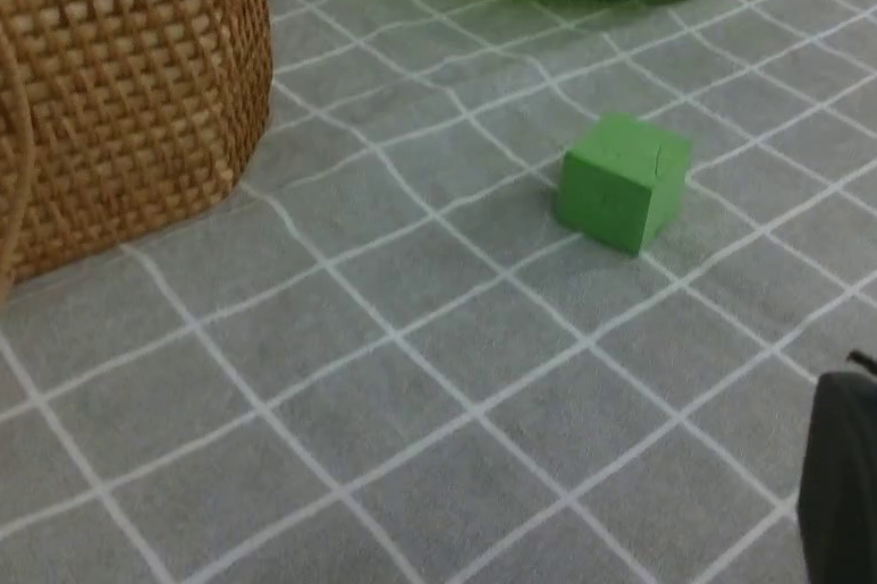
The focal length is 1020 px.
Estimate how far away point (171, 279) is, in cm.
34.3
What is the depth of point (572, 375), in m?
0.331
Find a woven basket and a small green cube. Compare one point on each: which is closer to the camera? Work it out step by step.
Woven basket: at (14, 60), depth ≈ 28.2 cm
Small green cube: at (624, 168), depth ≈ 37.5 cm
Comparison: 28.2 < 37.5
Closer: woven basket
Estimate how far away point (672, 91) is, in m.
0.493
